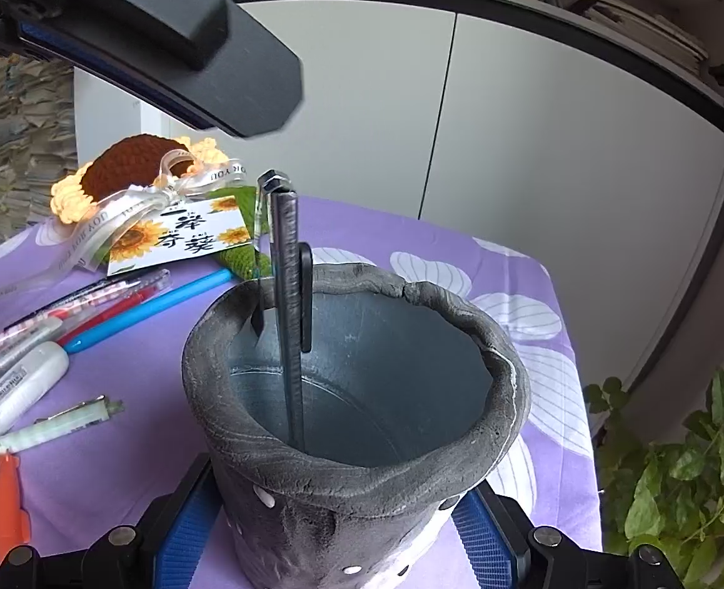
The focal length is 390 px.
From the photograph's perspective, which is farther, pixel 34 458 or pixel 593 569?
pixel 34 458

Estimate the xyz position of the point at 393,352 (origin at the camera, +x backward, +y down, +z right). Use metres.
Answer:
(-0.105, 0.016, 0.009)

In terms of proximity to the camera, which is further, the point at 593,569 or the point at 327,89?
the point at 327,89

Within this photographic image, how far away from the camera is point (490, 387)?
7.7 centimetres

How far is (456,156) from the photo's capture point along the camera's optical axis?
1.911ft

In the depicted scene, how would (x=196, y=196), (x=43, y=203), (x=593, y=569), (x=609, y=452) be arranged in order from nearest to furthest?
(x=593, y=569), (x=196, y=196), (x=609, y=452), (x=43, y=203)

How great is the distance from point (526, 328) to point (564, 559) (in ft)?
0.79

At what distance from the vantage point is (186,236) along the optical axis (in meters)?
0.27

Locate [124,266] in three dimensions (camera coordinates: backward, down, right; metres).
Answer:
(-0.234, -0.026, -0.165)

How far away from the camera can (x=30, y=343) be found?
0.17 m

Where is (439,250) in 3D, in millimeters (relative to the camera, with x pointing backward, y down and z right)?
(-383, -45, 78)

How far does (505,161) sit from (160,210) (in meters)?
0.50

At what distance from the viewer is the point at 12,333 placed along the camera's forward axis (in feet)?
0.57

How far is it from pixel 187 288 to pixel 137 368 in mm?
75

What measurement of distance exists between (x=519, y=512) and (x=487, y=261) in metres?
0.33

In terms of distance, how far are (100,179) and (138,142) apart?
0.189ft

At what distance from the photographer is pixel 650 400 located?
0.63m

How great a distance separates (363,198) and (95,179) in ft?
1.44

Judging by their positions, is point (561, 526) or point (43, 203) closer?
point (561, 526)

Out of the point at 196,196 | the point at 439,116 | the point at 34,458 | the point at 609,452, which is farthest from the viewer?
the point at 439,116

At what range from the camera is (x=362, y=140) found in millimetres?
608

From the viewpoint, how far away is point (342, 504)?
0.158 feet

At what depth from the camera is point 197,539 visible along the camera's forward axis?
7.6cm
